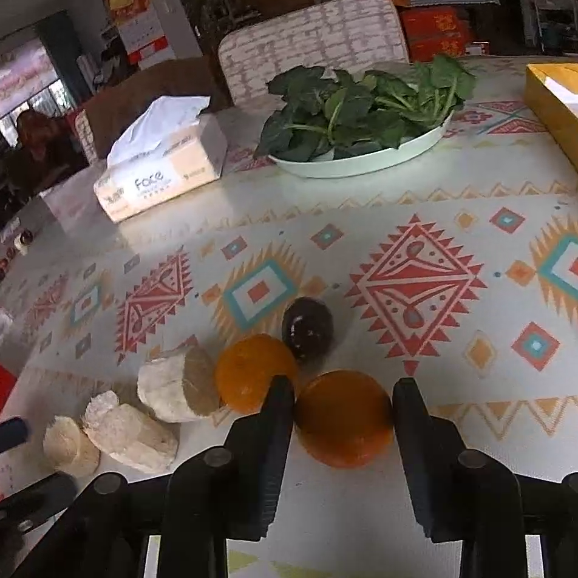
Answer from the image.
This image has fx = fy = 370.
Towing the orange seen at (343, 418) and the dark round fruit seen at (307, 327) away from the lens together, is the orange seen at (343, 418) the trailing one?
yes
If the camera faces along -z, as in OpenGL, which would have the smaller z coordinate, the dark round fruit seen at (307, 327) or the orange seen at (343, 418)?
the dark round fruit
